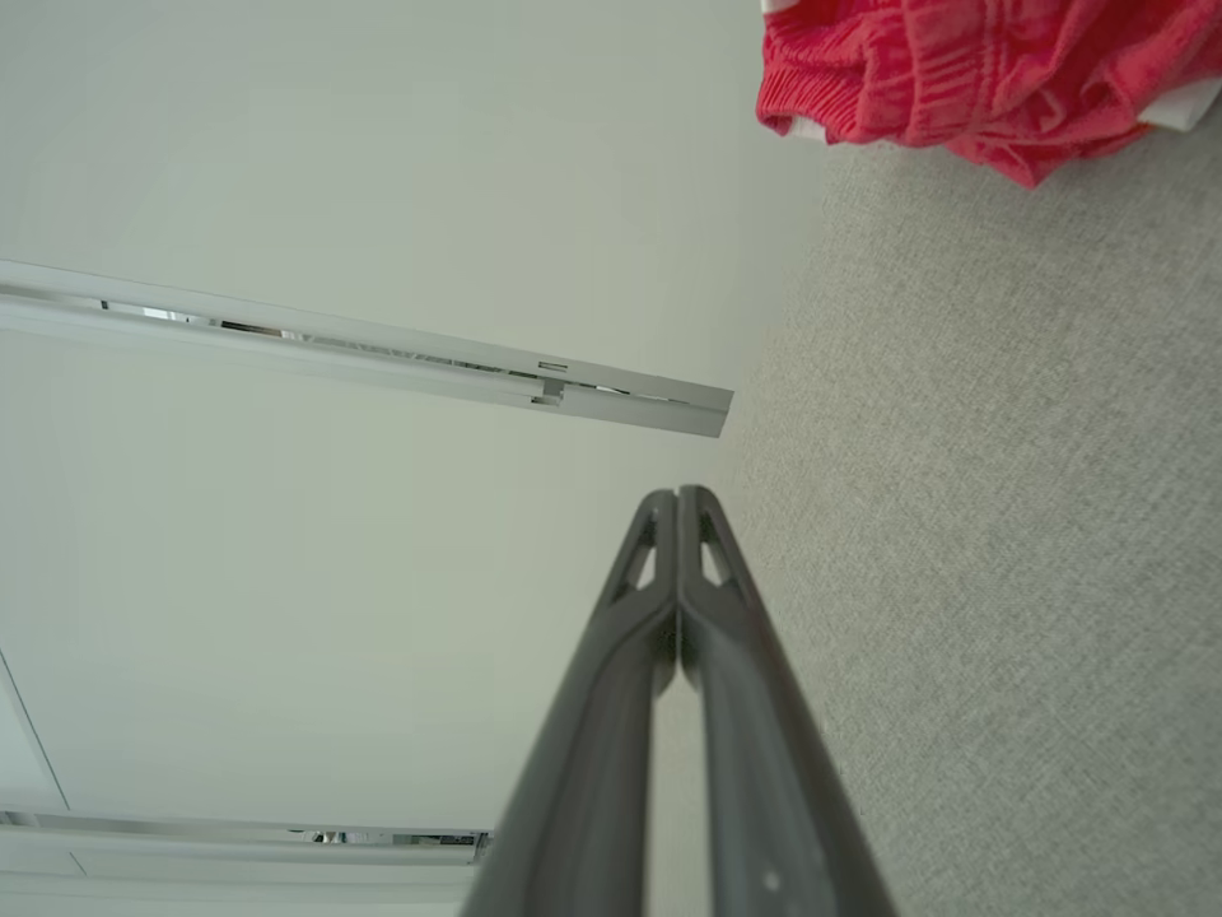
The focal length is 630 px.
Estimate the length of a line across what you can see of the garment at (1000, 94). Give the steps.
Actual size ≈ 11.9 cm
Endpoints: (758, 94), (1217, 94)
Size in pixels = 1217 - 758 = 459 px
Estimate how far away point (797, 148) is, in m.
0.663
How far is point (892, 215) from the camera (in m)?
0.261
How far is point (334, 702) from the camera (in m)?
1.077
